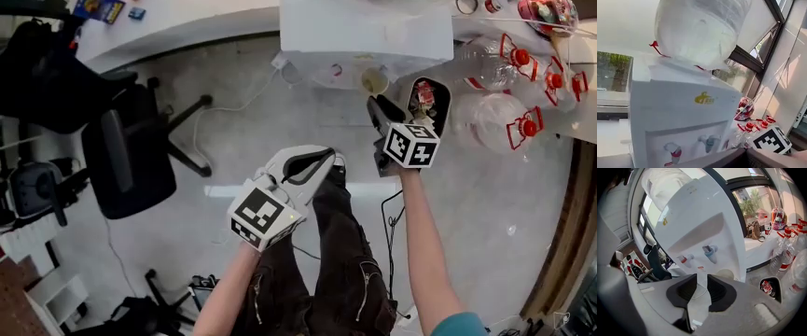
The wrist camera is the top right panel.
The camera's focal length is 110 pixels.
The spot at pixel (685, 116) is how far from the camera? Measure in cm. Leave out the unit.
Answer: 24.3
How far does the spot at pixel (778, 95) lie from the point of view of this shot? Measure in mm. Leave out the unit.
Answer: 1144
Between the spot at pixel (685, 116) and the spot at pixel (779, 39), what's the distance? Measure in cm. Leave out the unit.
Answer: 162.5
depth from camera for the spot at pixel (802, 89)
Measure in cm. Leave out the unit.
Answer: 91.2
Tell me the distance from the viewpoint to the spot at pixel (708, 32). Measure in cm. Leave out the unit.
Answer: 24.6
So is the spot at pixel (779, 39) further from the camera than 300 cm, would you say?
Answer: no
